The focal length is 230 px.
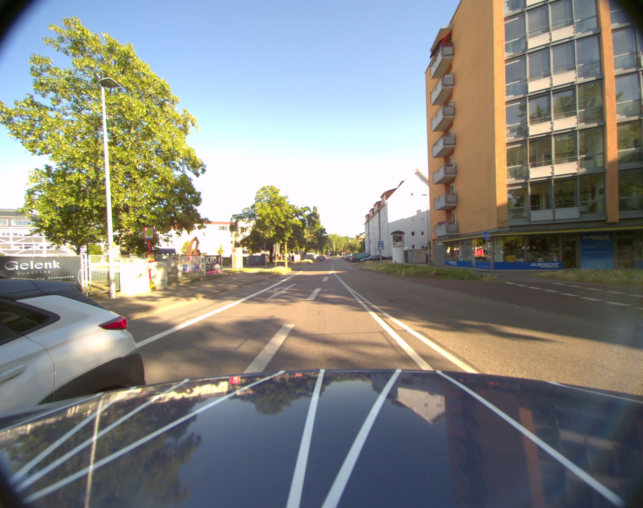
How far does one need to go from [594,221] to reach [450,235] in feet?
29.1

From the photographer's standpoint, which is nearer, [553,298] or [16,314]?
[16,314]

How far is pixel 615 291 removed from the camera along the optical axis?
8867mm

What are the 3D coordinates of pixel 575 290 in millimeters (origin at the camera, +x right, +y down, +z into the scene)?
(10612, 1412, 9499)

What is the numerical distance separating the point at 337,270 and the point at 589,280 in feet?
58.9

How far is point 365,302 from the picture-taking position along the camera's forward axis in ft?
26.3

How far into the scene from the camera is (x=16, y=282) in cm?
683

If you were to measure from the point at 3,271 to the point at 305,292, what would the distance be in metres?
9.63

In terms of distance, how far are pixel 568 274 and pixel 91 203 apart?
2697 cm

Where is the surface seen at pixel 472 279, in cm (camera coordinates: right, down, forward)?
(830, 130, 1255)

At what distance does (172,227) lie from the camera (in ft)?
54.3

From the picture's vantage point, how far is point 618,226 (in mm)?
13192

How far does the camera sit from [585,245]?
1461 centimetres

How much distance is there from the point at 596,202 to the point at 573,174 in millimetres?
2093

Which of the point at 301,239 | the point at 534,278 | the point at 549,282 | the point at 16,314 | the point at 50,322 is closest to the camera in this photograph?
the point at 16,314

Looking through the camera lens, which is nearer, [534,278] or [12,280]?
[12,280]

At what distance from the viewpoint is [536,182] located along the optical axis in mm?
14468

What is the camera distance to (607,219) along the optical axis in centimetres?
1317

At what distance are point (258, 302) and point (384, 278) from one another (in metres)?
10.2

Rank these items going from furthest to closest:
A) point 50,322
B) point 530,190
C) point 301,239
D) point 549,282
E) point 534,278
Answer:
point 301,239
point 530,190
point 534,278
point 549,282
point 50,322

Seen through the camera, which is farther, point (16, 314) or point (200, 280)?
point (200, 280)

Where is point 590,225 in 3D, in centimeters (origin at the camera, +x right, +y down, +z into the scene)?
(1617, -190, 1365)

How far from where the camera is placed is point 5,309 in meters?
1.49
